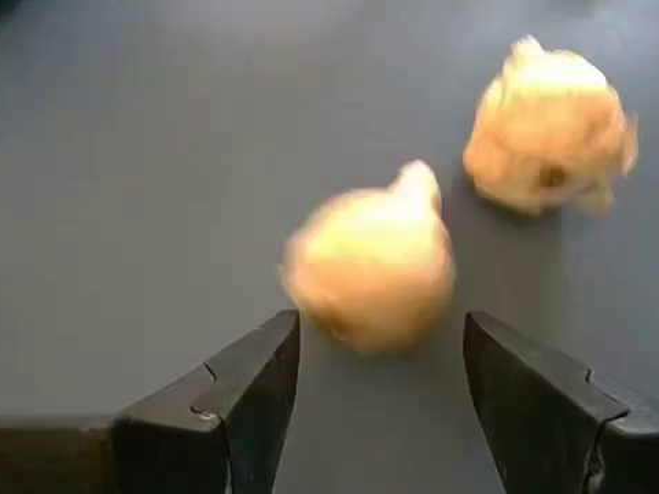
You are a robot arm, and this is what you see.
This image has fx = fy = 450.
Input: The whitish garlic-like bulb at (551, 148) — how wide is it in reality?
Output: 46 mm
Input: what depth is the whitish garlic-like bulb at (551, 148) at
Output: 114 mm
